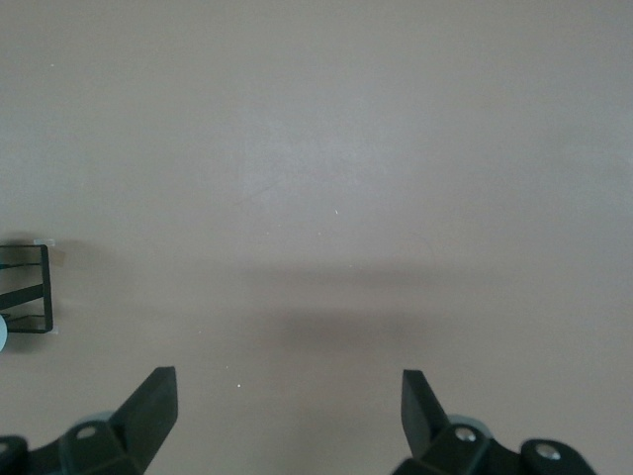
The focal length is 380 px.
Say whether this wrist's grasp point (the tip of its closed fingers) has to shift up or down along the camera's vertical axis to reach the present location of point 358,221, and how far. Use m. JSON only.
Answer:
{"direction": "up", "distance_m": 0.085}

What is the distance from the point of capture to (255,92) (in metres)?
0.53

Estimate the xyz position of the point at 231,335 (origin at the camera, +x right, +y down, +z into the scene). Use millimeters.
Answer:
(-129, 144, 568)

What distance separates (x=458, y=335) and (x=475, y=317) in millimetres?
37

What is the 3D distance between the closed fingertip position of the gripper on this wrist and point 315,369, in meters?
0.43

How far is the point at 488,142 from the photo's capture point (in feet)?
1.75

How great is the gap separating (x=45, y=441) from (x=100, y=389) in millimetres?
124

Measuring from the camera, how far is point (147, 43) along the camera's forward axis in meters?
0.53

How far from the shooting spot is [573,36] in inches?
20.30

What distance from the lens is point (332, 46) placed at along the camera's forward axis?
524mm

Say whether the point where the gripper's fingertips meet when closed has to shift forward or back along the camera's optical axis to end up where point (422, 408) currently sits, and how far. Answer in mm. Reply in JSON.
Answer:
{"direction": "back", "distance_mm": 45}

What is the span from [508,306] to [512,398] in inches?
5.60

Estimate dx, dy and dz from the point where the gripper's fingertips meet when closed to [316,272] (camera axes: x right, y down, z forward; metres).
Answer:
(0.008, -0.011, 0.392)

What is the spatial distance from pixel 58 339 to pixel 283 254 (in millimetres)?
368

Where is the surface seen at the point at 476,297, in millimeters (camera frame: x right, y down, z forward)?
(229, 85, 555)

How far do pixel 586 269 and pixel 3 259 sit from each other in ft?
2.79

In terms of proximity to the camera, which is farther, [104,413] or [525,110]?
[104,413]

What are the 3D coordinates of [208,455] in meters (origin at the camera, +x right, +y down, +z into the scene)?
(-0.172, 0.336, 0.589)

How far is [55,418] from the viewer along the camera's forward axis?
58.7 cm

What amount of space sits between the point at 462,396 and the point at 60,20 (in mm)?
790

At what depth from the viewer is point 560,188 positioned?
1.760 ft

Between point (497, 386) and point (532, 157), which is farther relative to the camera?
point (497, 386)

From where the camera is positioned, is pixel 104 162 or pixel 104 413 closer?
pixel 104 162

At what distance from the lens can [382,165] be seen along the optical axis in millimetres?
539

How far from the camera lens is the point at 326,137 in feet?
1.76
